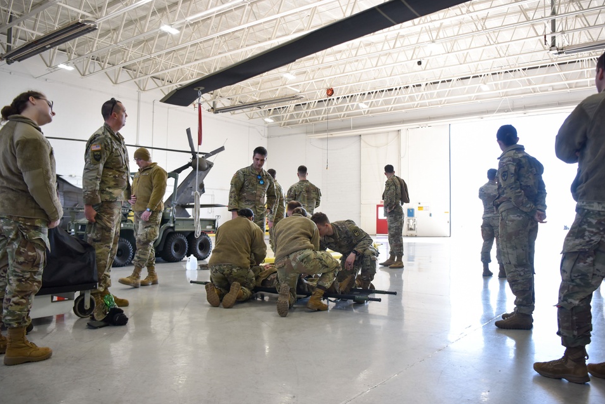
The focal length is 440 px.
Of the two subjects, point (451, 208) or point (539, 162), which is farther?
point (451, 208)

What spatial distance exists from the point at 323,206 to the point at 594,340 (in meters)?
19.3

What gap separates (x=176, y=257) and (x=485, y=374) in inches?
258

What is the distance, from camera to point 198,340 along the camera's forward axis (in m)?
2.86

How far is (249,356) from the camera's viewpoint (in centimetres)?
253

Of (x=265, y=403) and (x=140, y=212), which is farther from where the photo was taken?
(x=140, y=212)

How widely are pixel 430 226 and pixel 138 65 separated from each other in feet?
43.8

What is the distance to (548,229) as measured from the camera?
62.6ft

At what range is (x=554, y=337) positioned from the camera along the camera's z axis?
3030 millimetres

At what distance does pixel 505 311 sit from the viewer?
3.87 meters

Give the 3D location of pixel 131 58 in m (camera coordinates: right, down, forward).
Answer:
(-6.11, -5.14, 15.59)

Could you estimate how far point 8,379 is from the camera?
7.06 ft

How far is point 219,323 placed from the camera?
3355 millimetres

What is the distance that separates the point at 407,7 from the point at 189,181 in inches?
279

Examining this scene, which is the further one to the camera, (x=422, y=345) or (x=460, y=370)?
(x=422, y=345)

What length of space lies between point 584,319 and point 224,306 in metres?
2.73

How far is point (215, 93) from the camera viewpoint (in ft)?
57.4

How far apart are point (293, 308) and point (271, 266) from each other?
701mm

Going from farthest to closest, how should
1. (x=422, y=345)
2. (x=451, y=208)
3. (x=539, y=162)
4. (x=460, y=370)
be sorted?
1. (x=451, y=208)
2. (x=539, y=162)
3. (x=422, y=345)
4. (x=460, y=370)

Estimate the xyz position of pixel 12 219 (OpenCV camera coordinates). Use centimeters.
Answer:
(-160, 10, 240)

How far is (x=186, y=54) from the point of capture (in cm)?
1378

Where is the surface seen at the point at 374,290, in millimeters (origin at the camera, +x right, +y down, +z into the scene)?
(708, 868, 4315)

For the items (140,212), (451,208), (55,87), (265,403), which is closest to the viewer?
(265,403)
